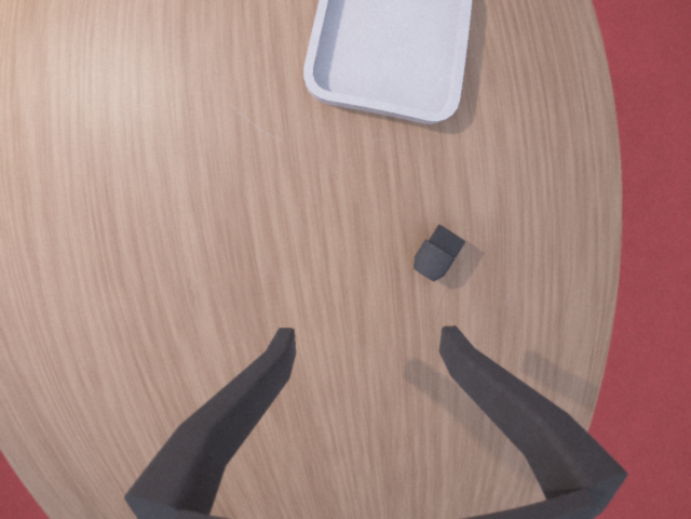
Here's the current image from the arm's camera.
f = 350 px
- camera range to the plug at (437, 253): 190 millimeters
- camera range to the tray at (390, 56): 178 millimeters
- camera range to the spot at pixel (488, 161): 196 millimeters
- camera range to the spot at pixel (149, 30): 168 millimeters
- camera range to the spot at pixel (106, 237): 197 millimeters
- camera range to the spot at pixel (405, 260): 208 millimeters
